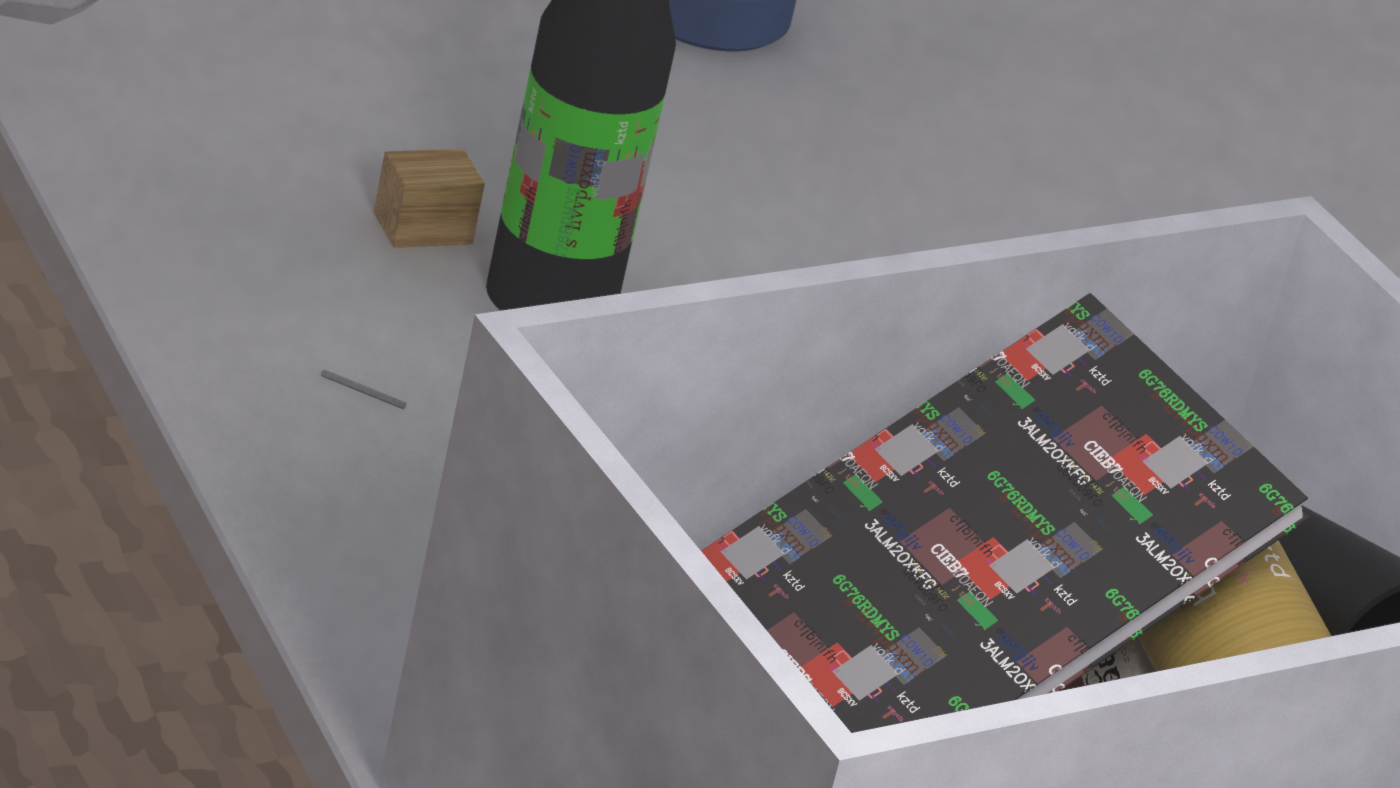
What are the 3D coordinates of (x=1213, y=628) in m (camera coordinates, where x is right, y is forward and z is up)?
(0.183, 1.684, -0.083)

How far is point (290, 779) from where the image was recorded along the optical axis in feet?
9.168

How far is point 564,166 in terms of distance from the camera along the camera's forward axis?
6.754ft

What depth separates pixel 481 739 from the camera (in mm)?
1737

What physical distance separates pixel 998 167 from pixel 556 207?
0.315 meters

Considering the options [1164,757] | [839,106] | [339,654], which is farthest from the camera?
[839,106]

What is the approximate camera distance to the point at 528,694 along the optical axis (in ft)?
5.581

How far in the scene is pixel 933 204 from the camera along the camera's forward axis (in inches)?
89.09

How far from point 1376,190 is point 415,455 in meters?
0.592

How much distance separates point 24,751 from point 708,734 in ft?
4.078

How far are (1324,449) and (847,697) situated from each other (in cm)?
33.0

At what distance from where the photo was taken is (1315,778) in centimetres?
166.0

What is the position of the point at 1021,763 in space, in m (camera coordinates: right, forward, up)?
(0.107, 1.571, -0.123)

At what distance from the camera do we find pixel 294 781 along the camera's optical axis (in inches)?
109.98

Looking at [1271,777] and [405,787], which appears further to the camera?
[405,787]

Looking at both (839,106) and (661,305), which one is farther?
(839,106)

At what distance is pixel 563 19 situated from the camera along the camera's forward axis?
6.673 feet
